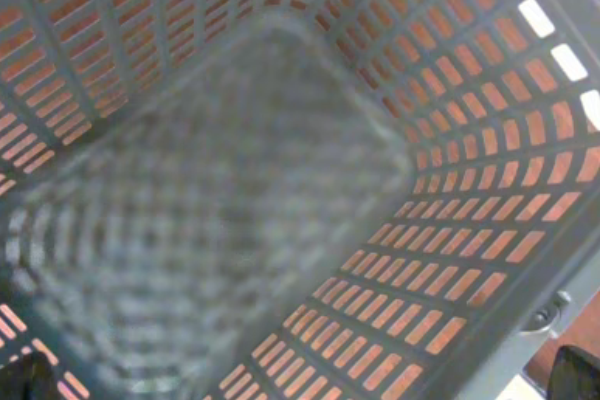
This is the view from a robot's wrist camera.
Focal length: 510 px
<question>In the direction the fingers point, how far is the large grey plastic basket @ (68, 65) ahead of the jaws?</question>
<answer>9.5 in.</answer>
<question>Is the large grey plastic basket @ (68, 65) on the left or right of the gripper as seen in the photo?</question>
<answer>Left.</answer>
